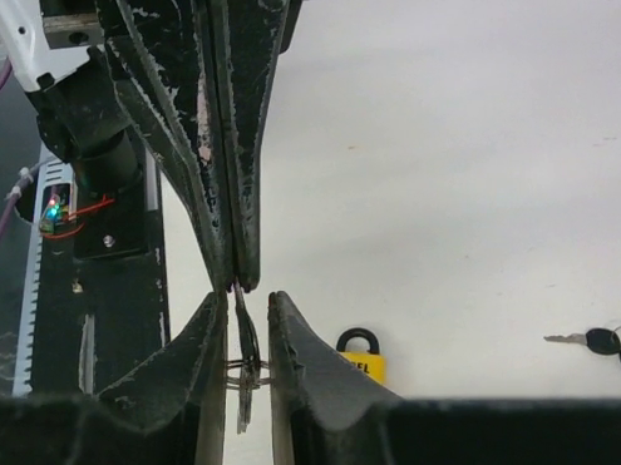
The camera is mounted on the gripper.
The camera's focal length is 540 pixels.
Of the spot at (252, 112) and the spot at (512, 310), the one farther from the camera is the spot at (512, 310).
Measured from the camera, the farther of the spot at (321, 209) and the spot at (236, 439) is the spot at (321, 209).
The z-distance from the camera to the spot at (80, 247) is 491 millimetres.
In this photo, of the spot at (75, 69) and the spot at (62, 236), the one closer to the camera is the spot at (75, 69).
